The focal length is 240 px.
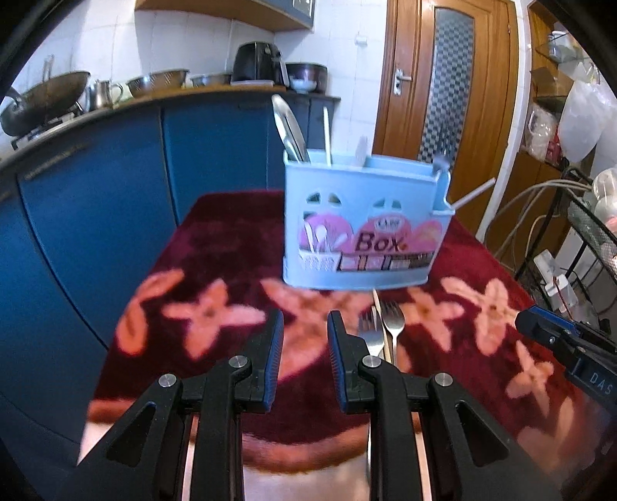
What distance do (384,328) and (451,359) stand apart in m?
0.080

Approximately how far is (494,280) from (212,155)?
0.777 m

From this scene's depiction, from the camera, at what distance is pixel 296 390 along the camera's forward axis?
16.7 cm

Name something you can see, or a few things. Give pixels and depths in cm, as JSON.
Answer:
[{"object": "light-blue utensil box", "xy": [364, 227], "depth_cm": 22.1}, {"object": "wooden door", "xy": [444, 77], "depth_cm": 95.0}, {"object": "dark red flowered tablecloth", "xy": [216, 270], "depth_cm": 28.0}]

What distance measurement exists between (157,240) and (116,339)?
1.528 ft

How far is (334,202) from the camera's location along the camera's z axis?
21.1 centimetres

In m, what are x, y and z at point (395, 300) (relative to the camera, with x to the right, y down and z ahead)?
(0.101, 0.049, 0.258)

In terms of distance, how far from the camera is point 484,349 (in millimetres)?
192

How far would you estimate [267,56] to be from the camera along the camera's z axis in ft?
2.765

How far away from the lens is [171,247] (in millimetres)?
312

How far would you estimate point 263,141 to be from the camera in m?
0.853

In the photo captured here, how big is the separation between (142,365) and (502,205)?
5.519 feet

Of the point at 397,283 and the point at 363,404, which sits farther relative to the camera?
the point at 397,283

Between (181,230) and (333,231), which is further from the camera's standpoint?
(181,230)

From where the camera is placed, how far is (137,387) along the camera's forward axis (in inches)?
5.46

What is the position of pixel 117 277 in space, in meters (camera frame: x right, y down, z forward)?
(-0.482, 0.052, 0.454)

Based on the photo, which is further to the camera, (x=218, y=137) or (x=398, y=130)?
(x=398, y=130)

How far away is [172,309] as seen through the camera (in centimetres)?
21.8
